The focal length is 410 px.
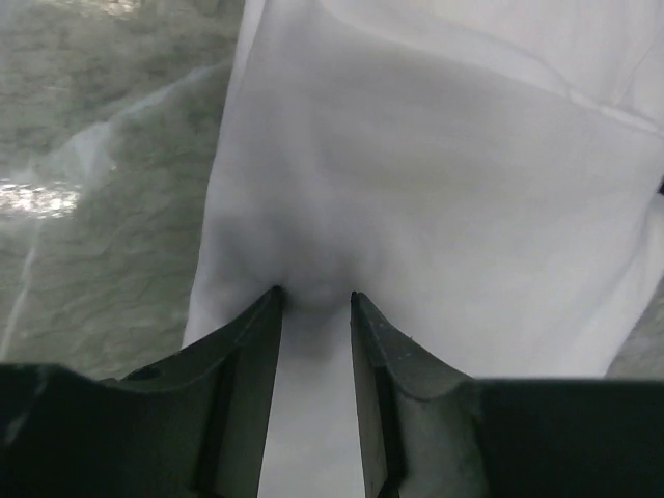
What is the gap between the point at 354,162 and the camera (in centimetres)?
13.5

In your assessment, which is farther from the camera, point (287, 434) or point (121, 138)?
point (287, 434)

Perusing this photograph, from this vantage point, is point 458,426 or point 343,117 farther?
point 343,117

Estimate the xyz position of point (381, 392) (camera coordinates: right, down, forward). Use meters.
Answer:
(0.008, 0.023, 0.067)

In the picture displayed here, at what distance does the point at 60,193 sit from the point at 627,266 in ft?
0.814

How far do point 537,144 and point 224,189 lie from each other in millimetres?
117

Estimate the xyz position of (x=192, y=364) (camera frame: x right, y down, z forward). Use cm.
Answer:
(-2.7, 2.2, 8.0)

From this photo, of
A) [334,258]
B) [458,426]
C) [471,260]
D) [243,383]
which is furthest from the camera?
[471,260]

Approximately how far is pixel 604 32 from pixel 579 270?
101 mm

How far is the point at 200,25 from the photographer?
111 millimetres

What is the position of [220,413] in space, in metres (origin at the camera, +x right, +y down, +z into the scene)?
(-0.021, 0.030, 0.076)

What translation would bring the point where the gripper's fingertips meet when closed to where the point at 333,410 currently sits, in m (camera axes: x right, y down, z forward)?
(0.007, 0.050, 0.025)

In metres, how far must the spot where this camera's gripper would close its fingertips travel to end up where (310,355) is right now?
0.025

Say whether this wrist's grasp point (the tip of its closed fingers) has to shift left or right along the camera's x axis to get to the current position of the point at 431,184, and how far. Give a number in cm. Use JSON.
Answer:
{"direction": "right", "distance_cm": 4.2}

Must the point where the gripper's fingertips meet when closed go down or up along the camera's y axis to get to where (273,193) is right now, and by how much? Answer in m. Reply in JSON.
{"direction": "up", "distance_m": 0.036}

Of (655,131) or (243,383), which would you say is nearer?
(243,383)

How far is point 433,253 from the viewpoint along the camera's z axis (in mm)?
159

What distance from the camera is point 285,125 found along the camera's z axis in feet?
0.411

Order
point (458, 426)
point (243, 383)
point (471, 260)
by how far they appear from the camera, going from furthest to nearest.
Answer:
point (471, 260) > point (243, 383) > point (458, 426)

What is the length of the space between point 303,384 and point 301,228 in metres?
0.067

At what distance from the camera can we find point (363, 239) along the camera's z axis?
0.478 feet

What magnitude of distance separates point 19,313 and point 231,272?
0.215 ft

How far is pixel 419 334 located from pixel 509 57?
4.33 inches

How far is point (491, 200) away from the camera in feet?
0.515

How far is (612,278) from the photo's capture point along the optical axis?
0.204m

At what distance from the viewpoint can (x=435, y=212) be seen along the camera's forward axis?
0.152 m

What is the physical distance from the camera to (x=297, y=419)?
16.9cm
